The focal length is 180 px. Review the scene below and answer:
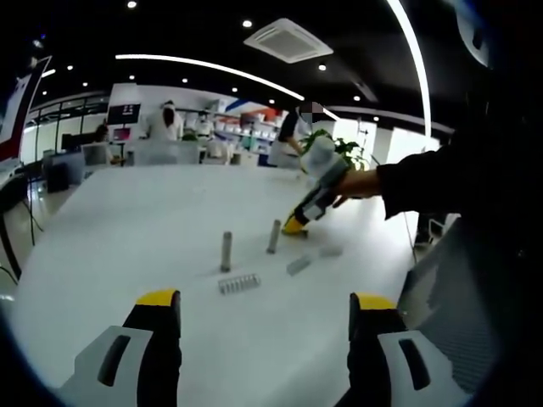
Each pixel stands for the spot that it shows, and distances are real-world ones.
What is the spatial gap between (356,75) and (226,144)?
295.4 cm

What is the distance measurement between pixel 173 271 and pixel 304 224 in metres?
0.248

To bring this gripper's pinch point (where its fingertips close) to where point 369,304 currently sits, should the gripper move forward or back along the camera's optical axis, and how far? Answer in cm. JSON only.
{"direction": "back", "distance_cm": 3.6}

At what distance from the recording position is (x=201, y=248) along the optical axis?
10.97 inches

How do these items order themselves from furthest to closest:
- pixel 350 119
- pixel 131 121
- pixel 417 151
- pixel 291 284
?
pixel 350 119 > pixel 417 151 > pixel 131 121 > pixel 291 284

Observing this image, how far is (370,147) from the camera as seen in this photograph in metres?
4.175

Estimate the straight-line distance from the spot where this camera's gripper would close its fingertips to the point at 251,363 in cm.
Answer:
8.2

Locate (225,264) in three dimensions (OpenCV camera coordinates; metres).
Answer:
(-0.060, 0.072, 0.232)

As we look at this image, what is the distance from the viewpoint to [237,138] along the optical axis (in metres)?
4.650

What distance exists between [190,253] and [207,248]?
0.031m

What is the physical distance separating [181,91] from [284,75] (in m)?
2.647

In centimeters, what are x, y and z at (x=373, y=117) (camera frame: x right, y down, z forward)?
(290.9, -261.3, 392.1)

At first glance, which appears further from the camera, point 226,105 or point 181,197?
point 226,105

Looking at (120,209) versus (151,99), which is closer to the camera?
(120,209)

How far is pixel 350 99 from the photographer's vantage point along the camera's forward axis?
3.764 metres

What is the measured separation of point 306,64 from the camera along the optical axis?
2.679 metres

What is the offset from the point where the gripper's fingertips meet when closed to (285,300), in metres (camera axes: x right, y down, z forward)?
(0.016, 0.054, 0.090)

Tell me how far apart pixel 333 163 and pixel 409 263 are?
12.40 inches

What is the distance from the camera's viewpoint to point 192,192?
544 millimetres

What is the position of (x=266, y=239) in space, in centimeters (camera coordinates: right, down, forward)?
(-0.5, 5.6, 34.8)

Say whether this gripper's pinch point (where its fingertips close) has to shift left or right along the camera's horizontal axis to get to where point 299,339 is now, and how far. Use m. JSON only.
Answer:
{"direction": "right", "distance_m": 0.028}

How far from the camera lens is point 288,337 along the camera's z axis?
0.500 feet

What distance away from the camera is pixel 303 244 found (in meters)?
0.351

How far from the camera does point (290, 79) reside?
3.479m

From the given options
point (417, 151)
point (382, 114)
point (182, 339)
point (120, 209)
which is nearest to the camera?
point (182, 339)

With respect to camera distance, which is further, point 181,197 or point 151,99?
point 151,99

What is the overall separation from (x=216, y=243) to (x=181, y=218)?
0.125 m
